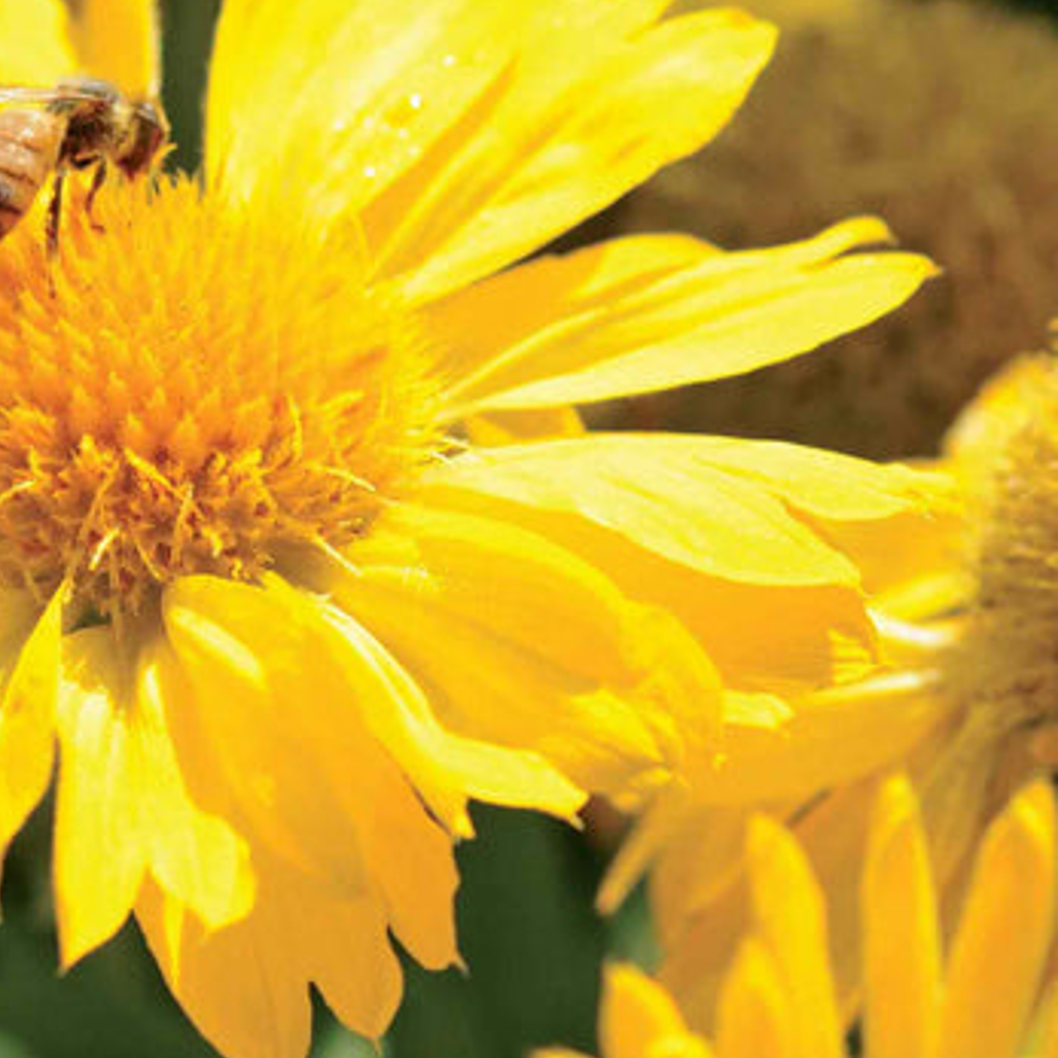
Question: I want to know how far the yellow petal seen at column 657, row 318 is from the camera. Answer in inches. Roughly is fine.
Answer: 9 in

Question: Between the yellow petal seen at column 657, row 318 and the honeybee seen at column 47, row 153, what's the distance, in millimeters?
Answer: 33 mm

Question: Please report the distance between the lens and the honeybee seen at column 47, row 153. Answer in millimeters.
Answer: 220 mm

